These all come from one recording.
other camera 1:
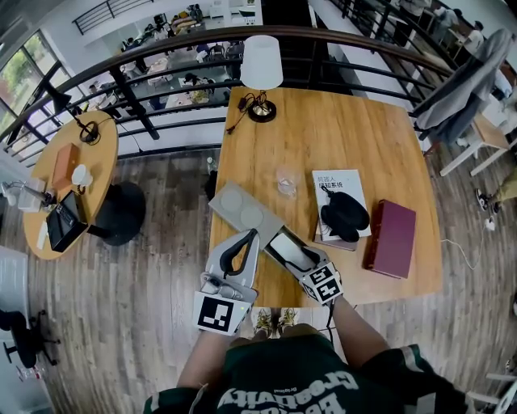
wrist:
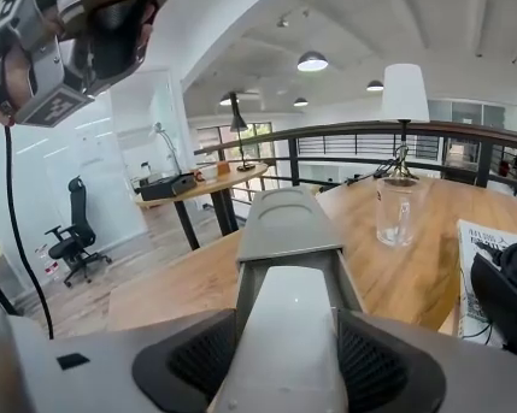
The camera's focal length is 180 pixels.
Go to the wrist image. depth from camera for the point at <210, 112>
Depth: 510 cm.
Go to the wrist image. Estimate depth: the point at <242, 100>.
I'd say 520 cm.
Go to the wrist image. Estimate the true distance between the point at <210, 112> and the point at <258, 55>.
About 208 cm, straight-line.
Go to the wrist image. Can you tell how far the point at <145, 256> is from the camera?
The depth is 198 cm.
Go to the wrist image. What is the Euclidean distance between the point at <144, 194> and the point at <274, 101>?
That's roughly 600 cm.
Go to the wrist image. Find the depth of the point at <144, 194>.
Roughly 95 cm.
